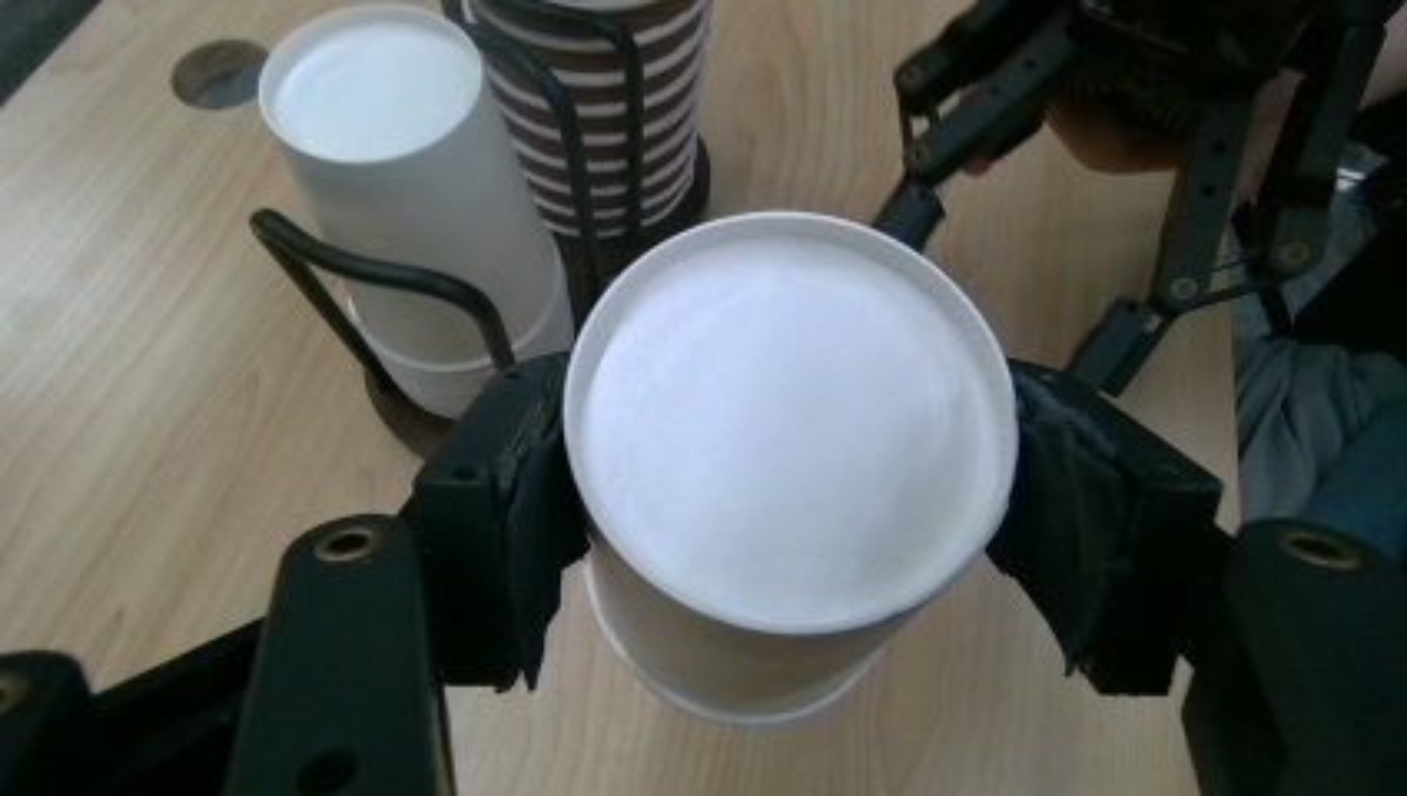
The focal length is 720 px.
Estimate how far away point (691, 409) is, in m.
0.09
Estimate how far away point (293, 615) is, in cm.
6.0
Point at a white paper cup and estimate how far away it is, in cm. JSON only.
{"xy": [788, 409], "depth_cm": 9.1}
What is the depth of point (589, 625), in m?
0.27
